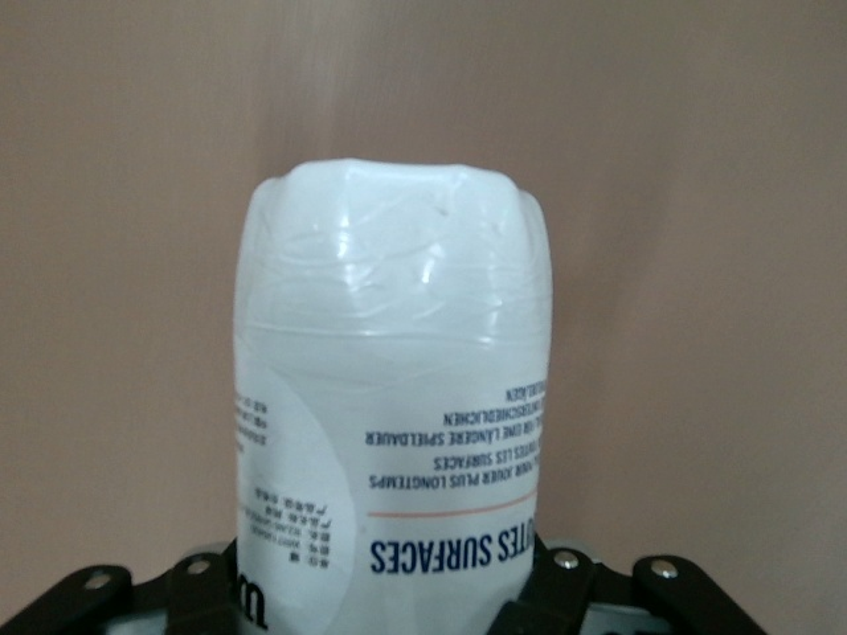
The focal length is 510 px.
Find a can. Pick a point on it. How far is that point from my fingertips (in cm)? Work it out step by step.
Where the fingertips would meet: pixel (392, 505), depth: about 16.4 cm
Can: pixel (399, 384), depth: about 9.5 cm
Ahead = object depth - fingertip depth = 9.5 - 16.4 = -6.9 cm
Right of the fingertips: about 0.6 cm
Down from the fingertips: about -4.8 cm
Distance = sqrt(ahead^2 + right^2 + down^2) = sqrt((-6.9)^2 + 0.6^2 + (-4.8)^2) = 8.4 cm
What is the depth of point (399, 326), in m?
0.094
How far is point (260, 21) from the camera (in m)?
0.174
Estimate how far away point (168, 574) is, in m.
0.109
